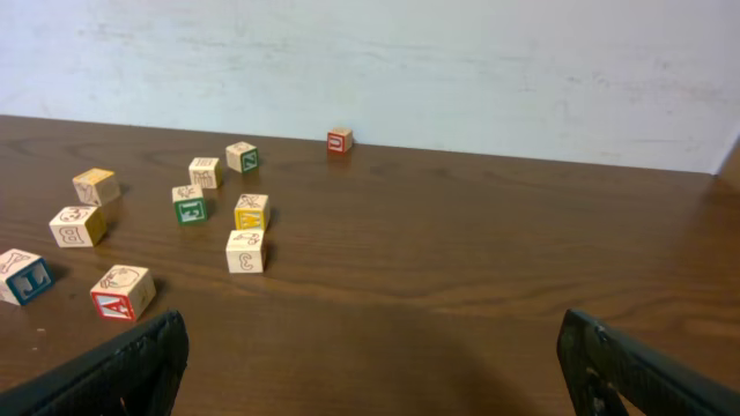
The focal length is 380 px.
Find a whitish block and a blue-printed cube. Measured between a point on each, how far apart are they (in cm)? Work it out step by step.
Whitish block: at (124, 292), depth ≈ 27.5 cm
Blue-printed cube: at (27, 279), depth ≈ 29.5 cm
Offset in the image plane ≈ 9.1 cm
Depth offset = 29.5 - 27.5 = 2.0 cm
Total distance = √(offset in the image plane² + depth offset²) = √(9.1² + 2.0²) = 9.3 cm
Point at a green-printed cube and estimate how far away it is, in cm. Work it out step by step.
Pixel: (189, 200)
Edges: (186, 186), (192, 222)
Size in the image = √((192 - 186)² + (222 - 186)²) = 36 px
Physical size ≈ 3.8 cm
Depth = focal length × physical size / size in the image = 380 × 3.8 / 36 = 40.1 cm
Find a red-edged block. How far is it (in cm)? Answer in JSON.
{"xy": [340, 139], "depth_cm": 56.2}
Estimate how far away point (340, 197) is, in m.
0.469
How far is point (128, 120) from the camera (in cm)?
61.1
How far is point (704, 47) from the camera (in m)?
0.514
